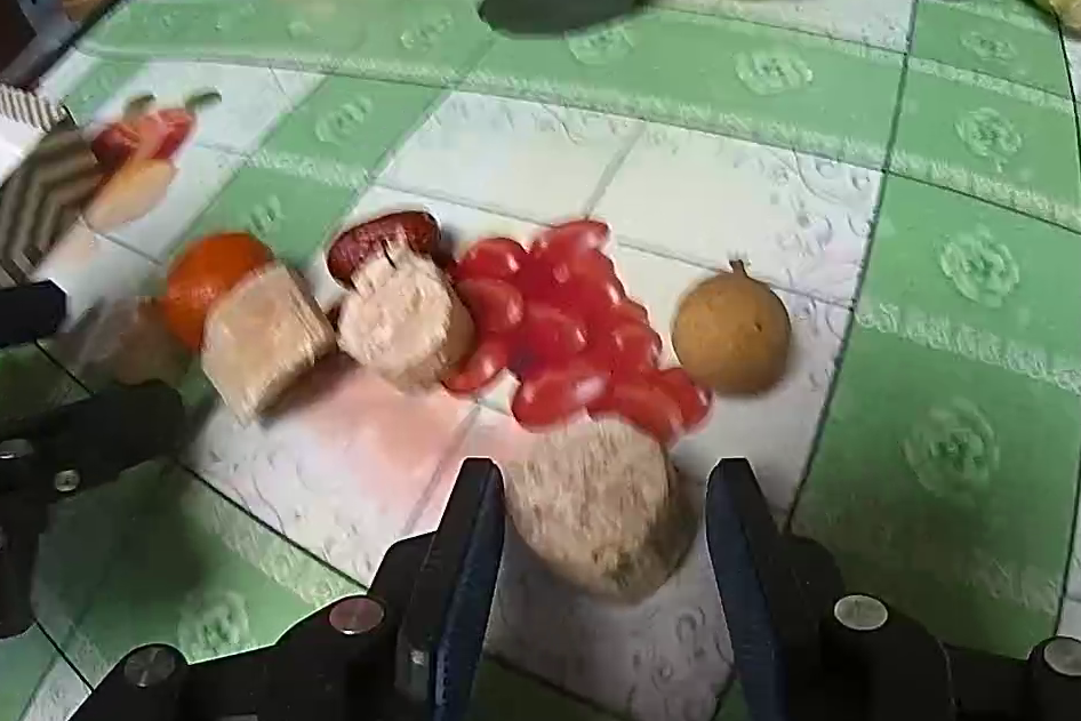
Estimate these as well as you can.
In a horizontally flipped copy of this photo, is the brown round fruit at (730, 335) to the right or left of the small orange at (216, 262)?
left
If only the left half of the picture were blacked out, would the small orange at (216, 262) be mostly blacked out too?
yes
